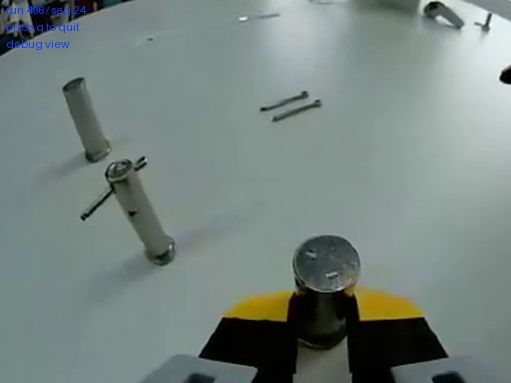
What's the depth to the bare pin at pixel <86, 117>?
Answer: roughly 19.0 cm
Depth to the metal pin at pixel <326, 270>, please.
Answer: roughly 8.2 cm
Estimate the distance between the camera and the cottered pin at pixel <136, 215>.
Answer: roughly 12.5 cm
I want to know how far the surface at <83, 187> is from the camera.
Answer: roughly 19.7 cm
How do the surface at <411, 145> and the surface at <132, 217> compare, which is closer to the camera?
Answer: the surface at <132, 217>
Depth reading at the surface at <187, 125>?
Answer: roughly 24.0 cm
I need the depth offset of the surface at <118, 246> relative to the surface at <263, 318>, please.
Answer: roughly 7.6 cm
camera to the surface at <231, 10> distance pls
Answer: roughly 52.5 cm
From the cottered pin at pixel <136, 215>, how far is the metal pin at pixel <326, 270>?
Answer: roughly 8.7 cm
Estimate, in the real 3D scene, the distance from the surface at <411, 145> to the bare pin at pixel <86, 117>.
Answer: roughly 26.0 cm
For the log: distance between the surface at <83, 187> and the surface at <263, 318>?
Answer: roughly 17.9 cm
